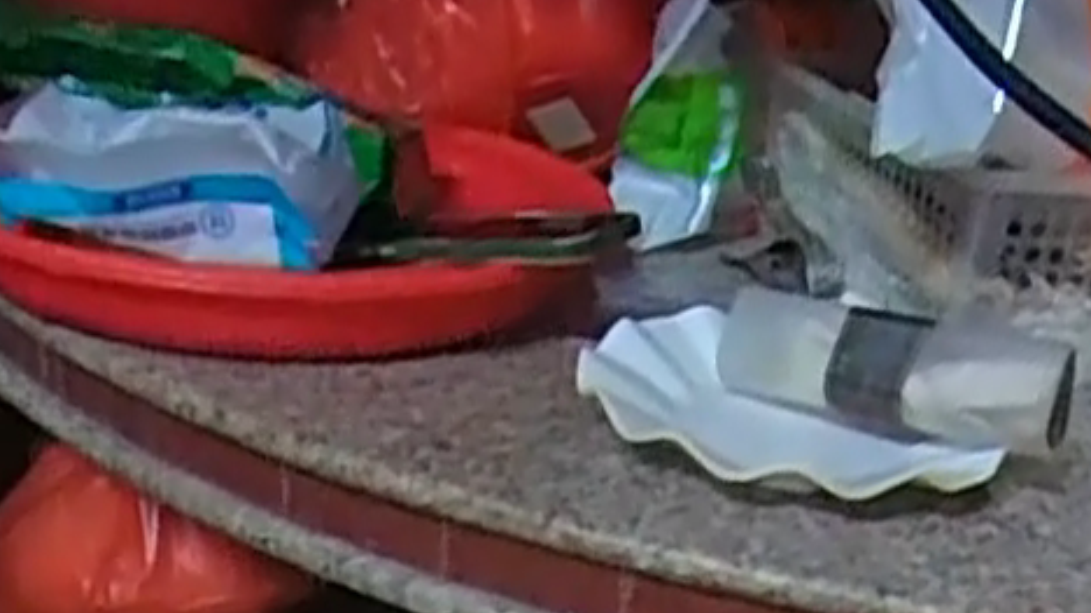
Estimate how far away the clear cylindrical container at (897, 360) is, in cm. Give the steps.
Edge pixels: (717, 345), (1071, 400)
Physical span ≈ 15.3 cm
Span in the image = √((1071 − 717)² + (400 − 345)²) = 358 px
Focal length ≈ 1540 px
Distance from the camera = focal length × physical span / span in the image = 1540 × 15.3 / 358 = 65.8 cm
